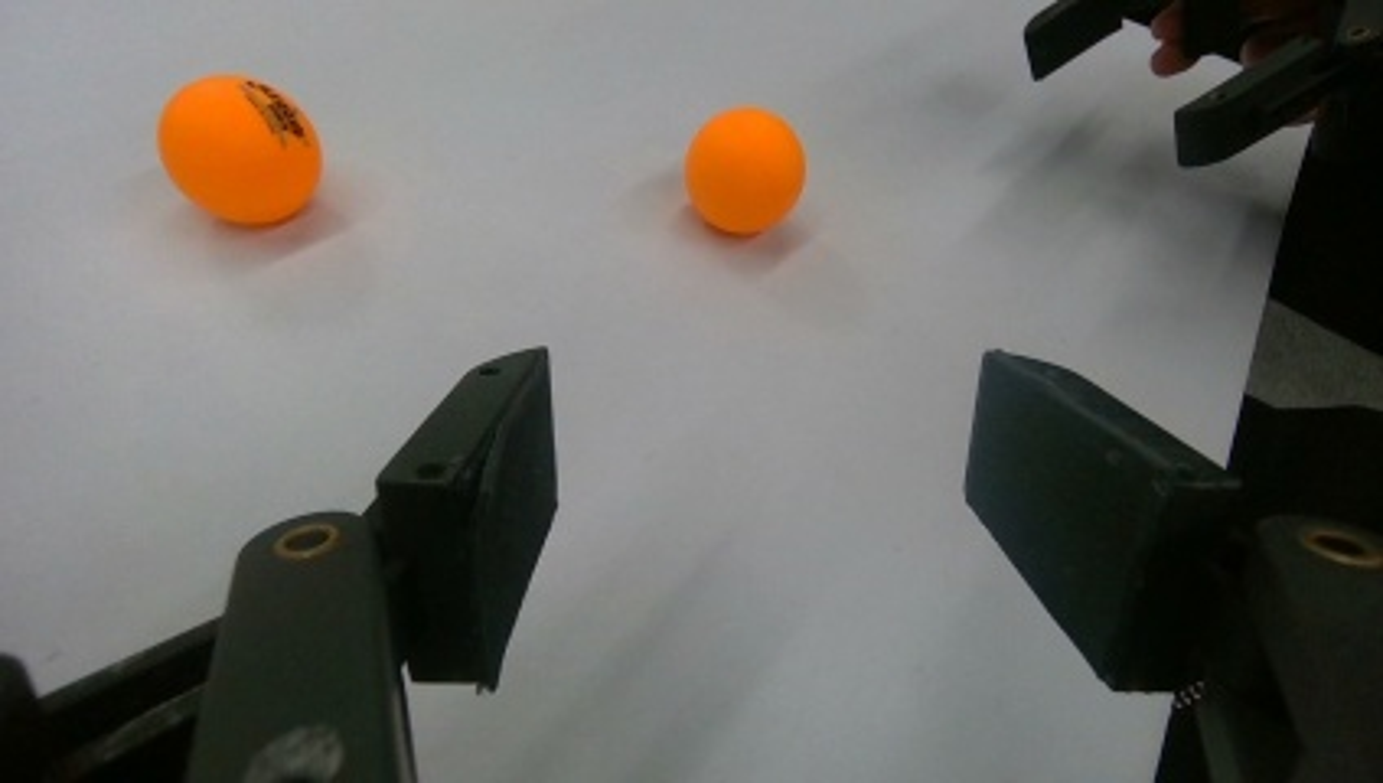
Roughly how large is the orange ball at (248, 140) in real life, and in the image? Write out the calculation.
True size: about 3.7 cm
Edge pixels: (191, 198), (288, 101)
Size in pixels = sqrt((288 - 191)^2 + (198 - 101)^2) = 137 px
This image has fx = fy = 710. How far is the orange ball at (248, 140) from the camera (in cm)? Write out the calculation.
Distance from the camera = focal length * true size / size in pixels = 710 * 3.7 / 137 = 19.2 cm
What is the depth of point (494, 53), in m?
0.299
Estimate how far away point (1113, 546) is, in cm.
7.5
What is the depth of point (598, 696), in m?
0.146
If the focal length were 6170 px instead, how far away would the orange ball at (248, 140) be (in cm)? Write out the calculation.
Distance from the camera = focal length * true size / size in pixels = 6170 * 3.7 / 137 = 166.6 cm
